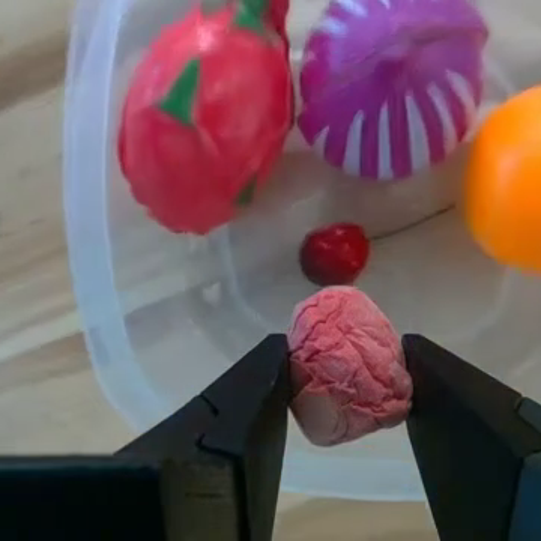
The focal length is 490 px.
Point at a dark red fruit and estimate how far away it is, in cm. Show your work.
Pixel: (332, 253)
Opposite edges: (299, 257), (368, 251)
Size in pixels = √((368 − 299)² + (257 − 251)²) = 69 px
Real size ≈ 2.2 cm
Distance = focal length × real size / size in pixels = 490 × 2.2 / 69 = 15.6 cm
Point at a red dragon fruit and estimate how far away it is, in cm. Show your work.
Pixel: (206, 114)
Opposite edges: (122, 117), (292, 117)
Size in pixels = 292 − 122 = 170 px
Real size ≈ 4.6 cm
Distance = focal length × real size / size in pixels = 490 × 4.6 / 170 = 13.3 cm
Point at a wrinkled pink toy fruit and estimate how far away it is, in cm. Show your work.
Pixel: (350, 374)
Opposite edges: (321, 291), (363, 435)
Size in pixels = √((363 − 321)² + (435 − 291)²) = 150 px
Real size ≈ 2.9 cm
Distance = focal length × real size / size in pixels = 490 × 2.9 / 150 = 9.5 cm
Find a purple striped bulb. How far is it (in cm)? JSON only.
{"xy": [392, 50], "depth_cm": 11.6}
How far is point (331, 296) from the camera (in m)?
0.100
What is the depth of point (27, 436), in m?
0.199
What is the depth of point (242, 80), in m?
0.122
